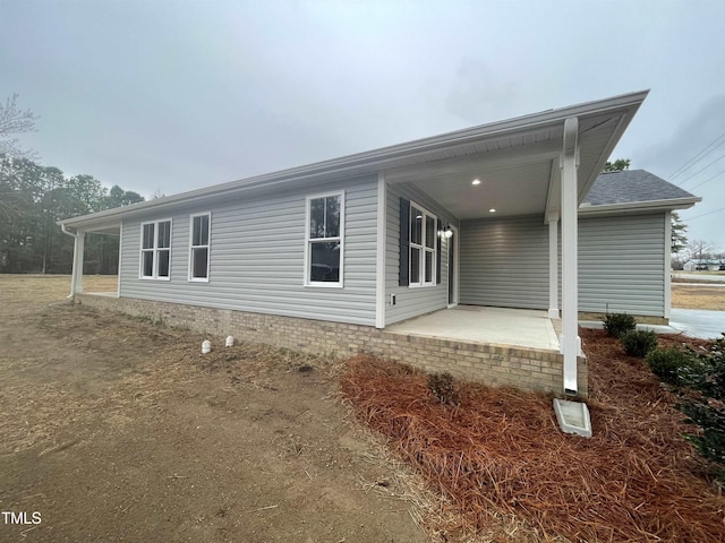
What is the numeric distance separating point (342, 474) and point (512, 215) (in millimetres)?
7497

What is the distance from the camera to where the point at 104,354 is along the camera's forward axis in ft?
17.7

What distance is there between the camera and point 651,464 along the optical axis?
223 centimetres

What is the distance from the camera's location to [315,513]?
1.88 meters

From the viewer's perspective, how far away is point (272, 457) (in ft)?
8.14

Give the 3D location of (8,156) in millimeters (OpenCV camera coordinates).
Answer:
(-17217, -5592, 14555)

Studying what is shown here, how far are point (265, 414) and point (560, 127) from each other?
4378mm

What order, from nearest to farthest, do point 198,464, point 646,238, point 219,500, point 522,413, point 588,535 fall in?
point 588,535, point 219,500, point 198,464, point 522,413, point 646,238

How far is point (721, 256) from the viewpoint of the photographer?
49.4 metres

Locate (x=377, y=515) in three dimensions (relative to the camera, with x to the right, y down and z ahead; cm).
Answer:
(9, 152, 186)

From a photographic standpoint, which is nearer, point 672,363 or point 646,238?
point 672,363

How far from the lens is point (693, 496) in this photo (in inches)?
74.9

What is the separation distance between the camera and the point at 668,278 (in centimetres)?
684

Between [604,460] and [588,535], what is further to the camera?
[604,460]

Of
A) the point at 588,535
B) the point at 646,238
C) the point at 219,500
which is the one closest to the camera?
the point at 588,535

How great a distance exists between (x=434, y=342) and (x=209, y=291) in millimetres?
5265

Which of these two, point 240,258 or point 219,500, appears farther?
point 240,258

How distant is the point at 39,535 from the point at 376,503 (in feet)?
6.33

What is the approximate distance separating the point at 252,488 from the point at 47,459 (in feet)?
5.82

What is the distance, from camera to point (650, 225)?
6.96 m

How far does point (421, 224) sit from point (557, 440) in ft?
13.7

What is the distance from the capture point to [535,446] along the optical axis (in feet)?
8.07

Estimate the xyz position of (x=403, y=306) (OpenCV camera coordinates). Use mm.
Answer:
(720, 602, 5215)
